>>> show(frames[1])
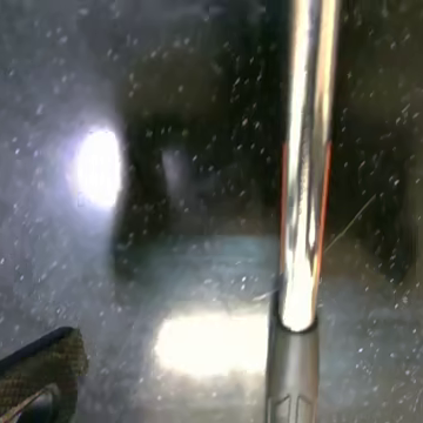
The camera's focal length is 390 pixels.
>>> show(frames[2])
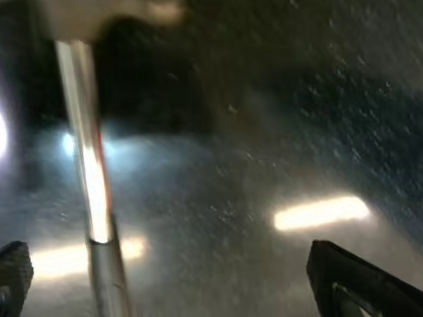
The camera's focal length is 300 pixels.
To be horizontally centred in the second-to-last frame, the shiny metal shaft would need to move left.
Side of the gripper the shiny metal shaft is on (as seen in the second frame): left
